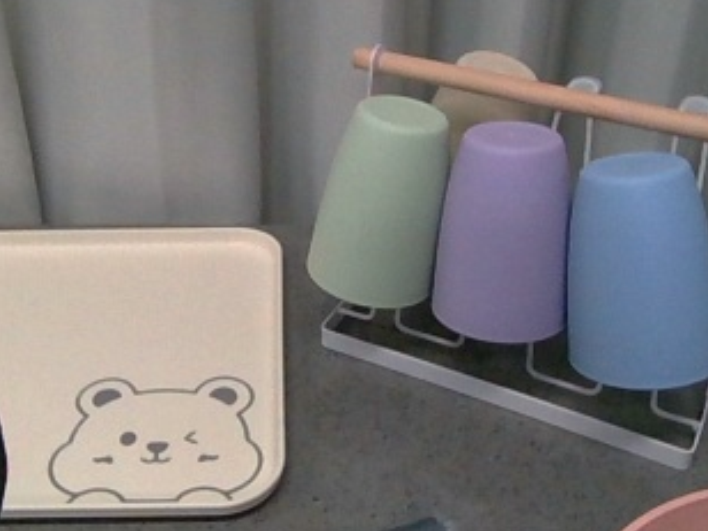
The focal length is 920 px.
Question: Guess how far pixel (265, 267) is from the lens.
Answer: Close to 68 cm.

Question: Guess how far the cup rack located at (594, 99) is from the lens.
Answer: Close to 51 cm.

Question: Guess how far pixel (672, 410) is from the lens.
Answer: Close to 55 cm.

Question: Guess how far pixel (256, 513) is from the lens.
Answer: Close to 48 cm.

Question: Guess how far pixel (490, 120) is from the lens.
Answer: Close to 54 cm.

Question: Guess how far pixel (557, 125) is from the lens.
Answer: Close to 54 cm.

